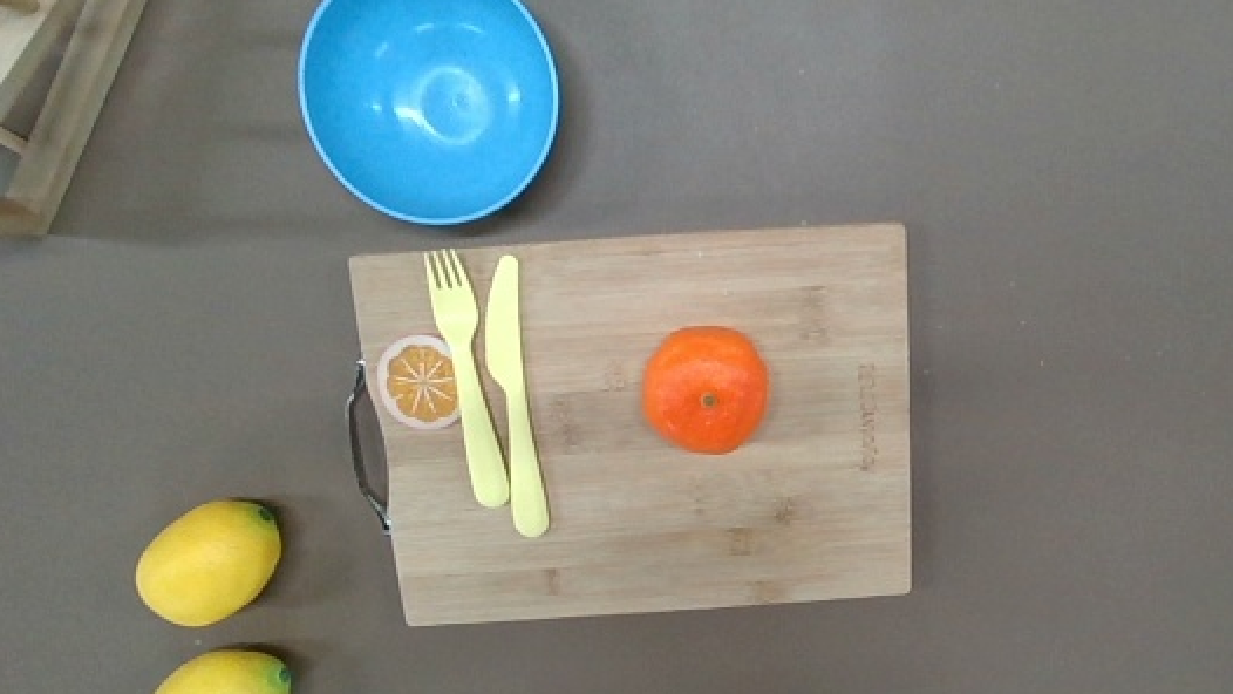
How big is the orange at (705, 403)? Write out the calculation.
Real span ≈ 7.0 cm
Opposite edges: (705, 327), (705, 451)
Span in pixels = 451 - 327 = 124 px
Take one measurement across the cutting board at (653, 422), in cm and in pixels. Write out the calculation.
Real span ≈ 32.6 cm
Opposite edges: (382, 440), (908, 407)
Span in pixels = sqrt((908 - 382)^2 + (440 - 407)^2) = 527 px
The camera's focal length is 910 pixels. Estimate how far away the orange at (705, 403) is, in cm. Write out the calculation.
Depth = focal length * real span / span in pixels = 910 * 7.0 / 124 = 51.4 cm
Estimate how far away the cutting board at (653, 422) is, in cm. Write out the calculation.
Depth = focal length * real span / span in pixels = 910 * 32.6 / 527 = 56.3 cm
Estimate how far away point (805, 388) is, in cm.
56.1
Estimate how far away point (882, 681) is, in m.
0.62
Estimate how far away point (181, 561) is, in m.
0.53
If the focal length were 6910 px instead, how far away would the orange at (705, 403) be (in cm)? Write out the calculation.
Depth = focal length * real span / span in pixels = 6910 * 7.0 / 124 = 390.1 cm
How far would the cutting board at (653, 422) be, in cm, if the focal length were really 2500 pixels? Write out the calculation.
Depth = focal length * real span / span in pixels = 2500 * 32.6 / 527 = 154.6 cm
